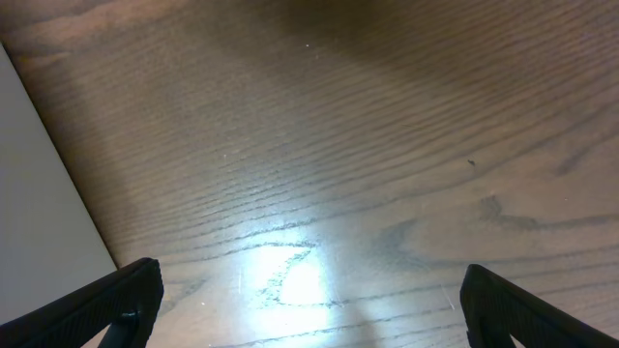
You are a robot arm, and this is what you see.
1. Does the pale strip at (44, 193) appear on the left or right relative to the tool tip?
Left.
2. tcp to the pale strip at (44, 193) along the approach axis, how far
104 millimeters.
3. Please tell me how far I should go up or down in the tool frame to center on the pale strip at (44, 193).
Down by 25 millimeters.
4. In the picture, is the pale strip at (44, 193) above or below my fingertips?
Above.
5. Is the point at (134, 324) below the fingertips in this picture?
Yes.
